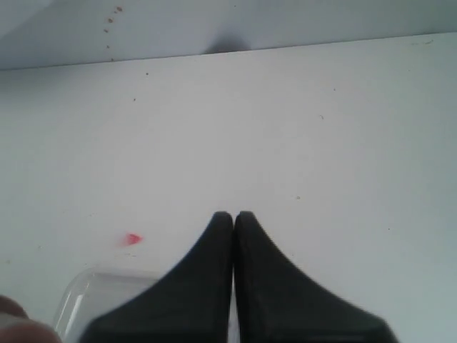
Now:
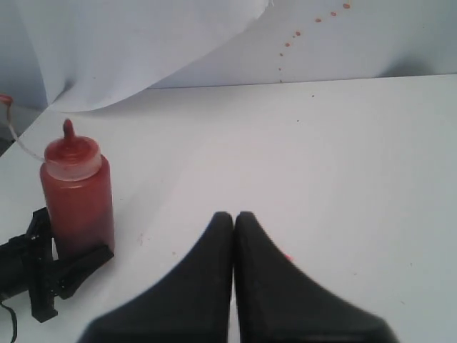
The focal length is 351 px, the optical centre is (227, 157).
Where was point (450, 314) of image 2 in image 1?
hidden
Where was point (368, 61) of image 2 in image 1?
[194, 37]
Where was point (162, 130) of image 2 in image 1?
out of view
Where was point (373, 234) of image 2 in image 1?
[212, 202]
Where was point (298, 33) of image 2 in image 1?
[119, 9]
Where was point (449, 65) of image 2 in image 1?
[261, 41]
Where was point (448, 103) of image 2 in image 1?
[263, 75]
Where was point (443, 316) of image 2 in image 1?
hidden
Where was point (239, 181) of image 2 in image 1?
[76, 172]
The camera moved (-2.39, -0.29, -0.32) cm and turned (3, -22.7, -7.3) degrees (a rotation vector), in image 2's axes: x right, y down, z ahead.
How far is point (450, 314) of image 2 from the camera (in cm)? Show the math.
In image 1: hidden, so can't triangulate
Estimated depth ≈ 29.3 cm
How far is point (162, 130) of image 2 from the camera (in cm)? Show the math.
In image 1: out of view, so can't triangulate
Estimated depth ≈ 69.0 cm
